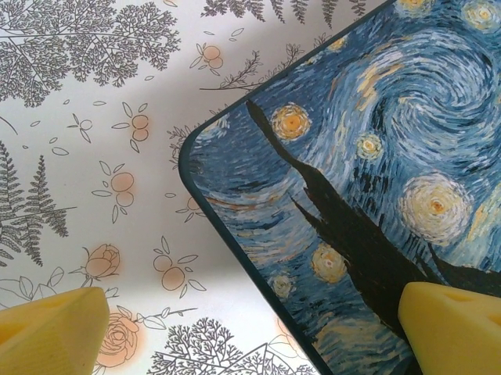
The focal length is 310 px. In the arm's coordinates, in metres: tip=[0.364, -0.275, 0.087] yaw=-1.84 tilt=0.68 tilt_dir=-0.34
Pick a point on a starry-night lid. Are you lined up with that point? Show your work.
Starry-night lid: at (375, 155)
Going straight down, the gripper lands at: (251, 281)
Offset right in the image ≈ 0.038 m
Offset up in the image ≈ 0.045 m
Image right, in the arm's axes = (cos(yaw), sin(yaw)) = (cos(-1.84), sin(-1.84)) = (-0.266, -0.964)
Image up, in the arm's axes = (-sin(yaw), cos(yaw)) = (0.964, -0.266)
Move = offset right * image right + offset up * image up = 0.038 * (-0.266, -0.964) + 0.045 * (0.964, -0.266) = (0.033, -0.049) m
Goal = tip + move = (0.364, -0.275) + (0.033, -0.049) = (0.397, -0.324) m
Length of the move = sqrt(0.033^2 + (-0.049)^2) = 0.059 m
Lined up (within 0.02 m)? 0.059 >= 0.02, so no
